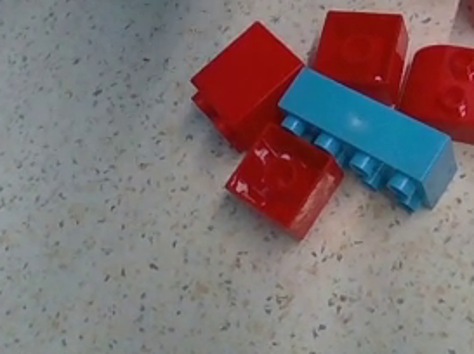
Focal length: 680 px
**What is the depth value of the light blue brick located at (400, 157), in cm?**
23.4 centimetres, roughly.

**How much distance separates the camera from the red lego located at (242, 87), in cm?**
Looks like 27.2 centimetres.

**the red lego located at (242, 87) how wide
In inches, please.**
Probably around 1.6 inches.

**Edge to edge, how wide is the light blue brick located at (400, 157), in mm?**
The light blue brick located at (400, 157): about 26 millimetres.

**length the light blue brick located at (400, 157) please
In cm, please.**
It's about 6.7 centimetres long.

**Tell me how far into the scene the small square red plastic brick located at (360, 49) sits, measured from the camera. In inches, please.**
10.7 inches from the camera.

